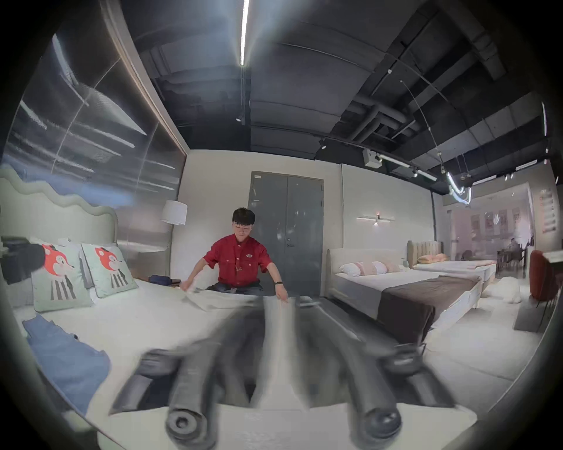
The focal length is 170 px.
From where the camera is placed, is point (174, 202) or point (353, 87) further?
point (174, 202)

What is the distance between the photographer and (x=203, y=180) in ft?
9.473

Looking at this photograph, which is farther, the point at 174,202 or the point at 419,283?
the point at 174,202

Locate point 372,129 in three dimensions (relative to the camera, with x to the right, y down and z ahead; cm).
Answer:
(194.5, -203.4, 283.3)

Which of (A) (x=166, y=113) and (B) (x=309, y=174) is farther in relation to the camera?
(B) (x=309, y=174)

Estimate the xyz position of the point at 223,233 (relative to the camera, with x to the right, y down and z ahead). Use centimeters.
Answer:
(-101.9, 15.2, 279.8)

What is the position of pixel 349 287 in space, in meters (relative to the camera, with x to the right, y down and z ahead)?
(0.996, 0.917, 2.203)

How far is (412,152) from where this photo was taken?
277.0cm

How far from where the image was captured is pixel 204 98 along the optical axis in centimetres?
246.1

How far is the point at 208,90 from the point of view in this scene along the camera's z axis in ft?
7.427

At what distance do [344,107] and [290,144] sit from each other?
1.292 meters

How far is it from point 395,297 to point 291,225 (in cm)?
211.3

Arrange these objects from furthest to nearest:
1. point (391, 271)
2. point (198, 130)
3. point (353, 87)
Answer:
point (198, 130), point (391, 271), point (353, 87)

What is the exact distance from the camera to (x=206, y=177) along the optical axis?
9.523 feet

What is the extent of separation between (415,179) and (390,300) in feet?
14.404

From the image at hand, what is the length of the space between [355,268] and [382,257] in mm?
970

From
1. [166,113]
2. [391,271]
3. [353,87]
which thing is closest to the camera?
[353,87]

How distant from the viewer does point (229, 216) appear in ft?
9.413

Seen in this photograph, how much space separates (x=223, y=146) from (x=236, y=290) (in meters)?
2.863

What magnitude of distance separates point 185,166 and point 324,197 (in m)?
2.874

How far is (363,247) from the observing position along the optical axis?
320.1cm

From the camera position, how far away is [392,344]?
1.101 meters

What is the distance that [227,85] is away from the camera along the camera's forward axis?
2.175 meters
